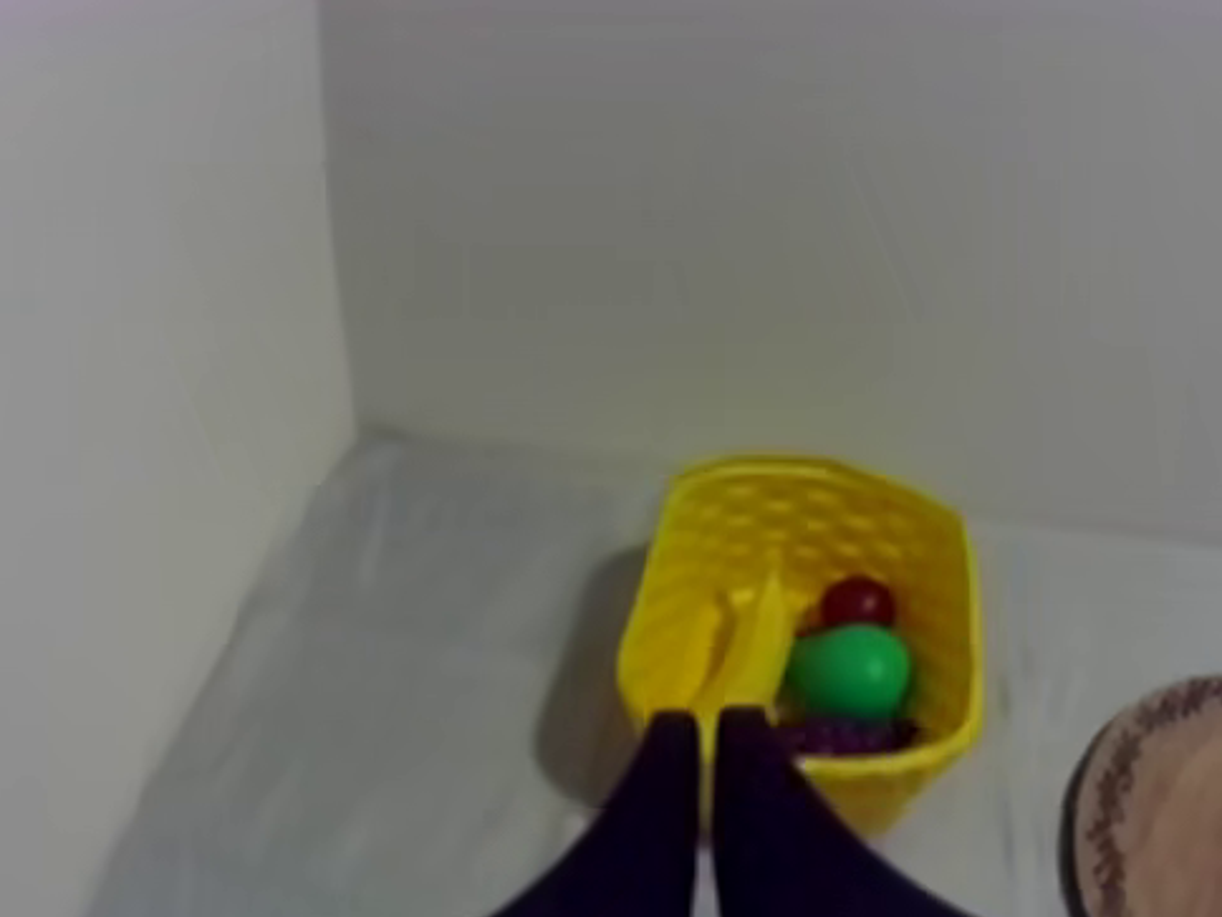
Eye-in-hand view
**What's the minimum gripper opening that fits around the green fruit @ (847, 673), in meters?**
About 0.076 m

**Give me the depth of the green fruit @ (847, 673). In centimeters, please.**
About 57.3 cm

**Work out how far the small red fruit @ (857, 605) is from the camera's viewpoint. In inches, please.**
About 24.9 in

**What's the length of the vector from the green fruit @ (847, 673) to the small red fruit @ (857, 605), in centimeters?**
About 7.0 cm

